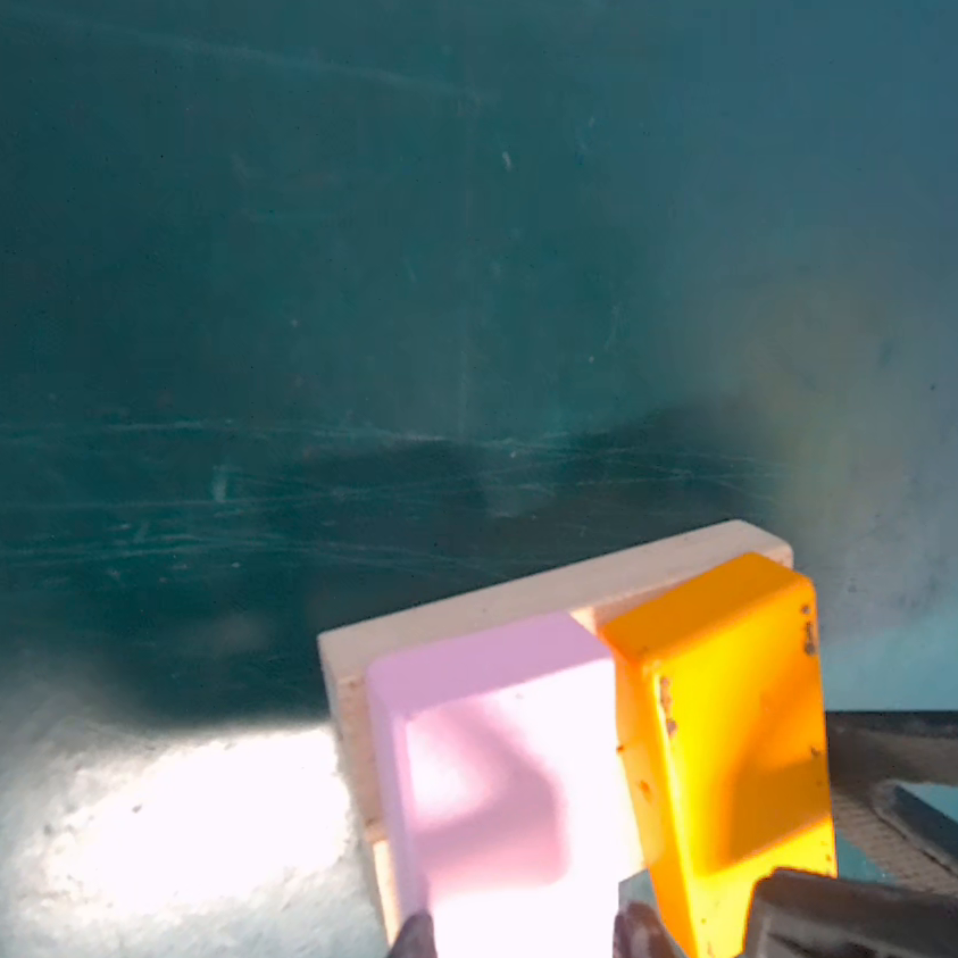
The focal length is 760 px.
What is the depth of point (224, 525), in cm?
10.4
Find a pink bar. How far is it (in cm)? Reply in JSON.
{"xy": [505, 798], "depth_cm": 10.0}
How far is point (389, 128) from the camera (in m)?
0.099
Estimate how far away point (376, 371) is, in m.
0.107
